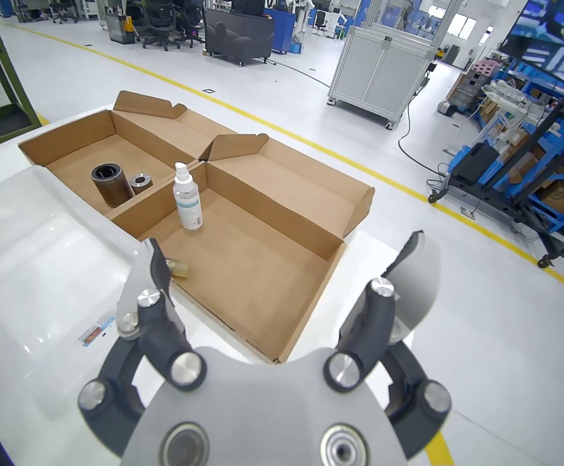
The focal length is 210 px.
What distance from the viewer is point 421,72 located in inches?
71.32

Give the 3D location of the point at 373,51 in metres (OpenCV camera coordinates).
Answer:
(0.950, -1.667, 1.913)

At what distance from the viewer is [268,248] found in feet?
1.327

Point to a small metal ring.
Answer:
(142, 182)

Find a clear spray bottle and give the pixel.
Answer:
(187, 198)

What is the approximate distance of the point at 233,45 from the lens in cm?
277.9

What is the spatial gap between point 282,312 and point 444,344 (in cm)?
103.6

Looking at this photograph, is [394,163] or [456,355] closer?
[456,355]

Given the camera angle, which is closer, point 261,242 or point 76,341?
point 76,341

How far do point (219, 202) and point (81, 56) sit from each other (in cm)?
375.8

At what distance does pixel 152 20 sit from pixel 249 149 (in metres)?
3.911

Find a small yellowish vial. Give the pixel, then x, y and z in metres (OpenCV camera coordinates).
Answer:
[178, 268], at (-0.160, 0.073, 0.343)

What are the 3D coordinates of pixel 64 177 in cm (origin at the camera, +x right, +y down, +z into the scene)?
(-45.9, -10.3, 43.1)

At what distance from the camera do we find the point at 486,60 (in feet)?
8.597

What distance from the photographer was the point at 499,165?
1.397m

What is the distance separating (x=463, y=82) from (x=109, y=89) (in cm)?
463.9

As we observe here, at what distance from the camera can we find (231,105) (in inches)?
80.95

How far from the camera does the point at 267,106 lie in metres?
2.167

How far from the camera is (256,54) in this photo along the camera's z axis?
2.963m

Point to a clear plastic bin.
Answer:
[57, 248]

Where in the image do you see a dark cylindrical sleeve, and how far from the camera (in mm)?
[108,182], 360 mm
